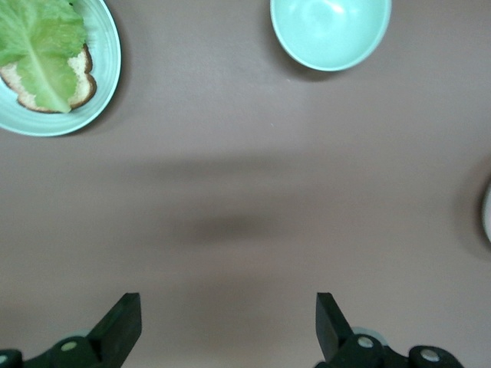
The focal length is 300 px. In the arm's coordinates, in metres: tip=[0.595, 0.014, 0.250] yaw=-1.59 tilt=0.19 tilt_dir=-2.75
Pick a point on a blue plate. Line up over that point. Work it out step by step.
Blue plate: at (18, 119)
Going straight down, the gripper lands at: (225, 184)
Gap right in the picture ≈ -0.250 m
Gap up in the picture ≈ 0.094 m
Picture right, in the arm's axes = (cos(yaw), sin(yaw)) = (cos(-1.59), sin(-1.59)) = (-0.019, -1.000)
Picture up, in the arm's axes = (-sin(yaw), cos(yaw)) = (1.000, -0.019)
Move = gap right × picture right + gap up × picture up = -0.250 × (-0.019, -1.000) + 0.094 × (1.000, -0.019) = (0.099, 0.248) m
Target = tip + move = (0.595, 0.014) + (0.099, 0.248) = (0.694, 0.262) m
Length of the move = √(0.099² + 0.248²) = 0.267 m
Already lined up (within 0.02 m)? 0.267 ≥ 0.02, so no
